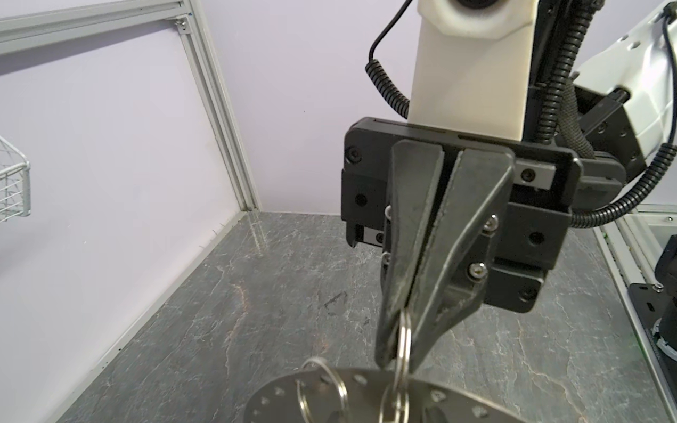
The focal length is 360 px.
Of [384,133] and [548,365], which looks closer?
[384,133]

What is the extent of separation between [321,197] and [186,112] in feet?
1.02

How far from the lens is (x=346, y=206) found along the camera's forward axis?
0.17 m

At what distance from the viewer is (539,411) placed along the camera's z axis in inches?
14.54

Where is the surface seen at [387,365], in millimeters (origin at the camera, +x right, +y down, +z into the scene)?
(14, 40, 96)

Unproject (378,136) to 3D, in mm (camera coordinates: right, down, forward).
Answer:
(18, -29, 150)

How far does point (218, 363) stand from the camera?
509 millimetres

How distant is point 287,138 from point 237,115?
0.384 feet

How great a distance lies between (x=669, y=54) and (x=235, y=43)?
68.9cm

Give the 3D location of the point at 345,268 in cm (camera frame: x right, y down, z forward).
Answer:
(1.7, 9.5, 62.7)

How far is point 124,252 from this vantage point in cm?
61.8

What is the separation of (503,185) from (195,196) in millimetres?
724

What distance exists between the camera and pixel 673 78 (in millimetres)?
199

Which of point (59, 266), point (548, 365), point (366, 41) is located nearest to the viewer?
point (548, 365)

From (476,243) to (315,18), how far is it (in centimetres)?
62.0

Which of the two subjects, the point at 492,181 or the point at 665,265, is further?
the point at 665,265

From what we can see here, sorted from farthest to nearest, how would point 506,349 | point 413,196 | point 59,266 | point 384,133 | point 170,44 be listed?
point 170,44, point 59,266, point 506,349, point 384,133, point 413,196

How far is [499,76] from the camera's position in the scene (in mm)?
131

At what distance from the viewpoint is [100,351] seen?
0.56m

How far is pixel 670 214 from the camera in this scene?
59.7cm

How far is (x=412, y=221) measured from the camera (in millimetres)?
119

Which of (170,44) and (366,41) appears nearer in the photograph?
(366,41)

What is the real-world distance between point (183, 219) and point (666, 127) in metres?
0.73
